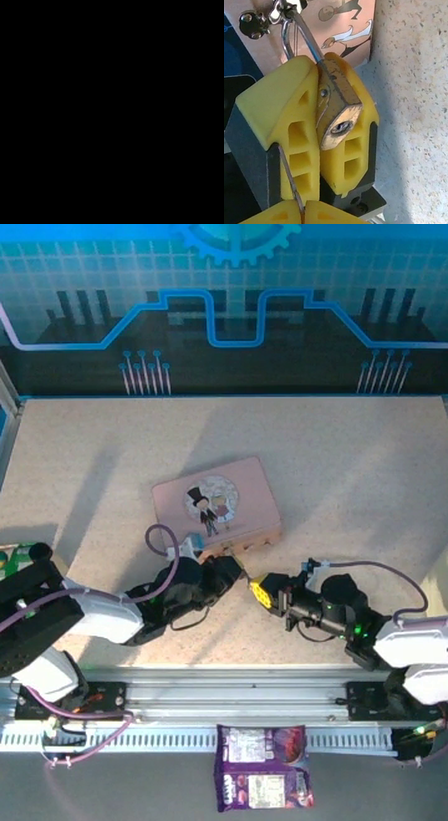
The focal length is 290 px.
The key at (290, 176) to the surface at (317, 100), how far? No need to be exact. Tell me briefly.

Looks like 0.03 meters.

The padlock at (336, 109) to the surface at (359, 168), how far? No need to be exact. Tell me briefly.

Looks like 0.05 meters.

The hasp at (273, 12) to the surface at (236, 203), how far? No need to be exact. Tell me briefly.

Looks like 0.10 meters.

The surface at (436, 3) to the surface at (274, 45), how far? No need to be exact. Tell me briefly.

Looks like 0.09 meters.

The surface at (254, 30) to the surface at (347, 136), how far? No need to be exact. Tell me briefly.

Looks like 0.07 meters.

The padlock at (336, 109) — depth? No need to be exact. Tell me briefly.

Roughly 0.11 meters.

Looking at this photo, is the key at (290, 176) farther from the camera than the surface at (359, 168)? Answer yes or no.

No.

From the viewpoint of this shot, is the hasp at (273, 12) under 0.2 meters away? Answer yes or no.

Yes.

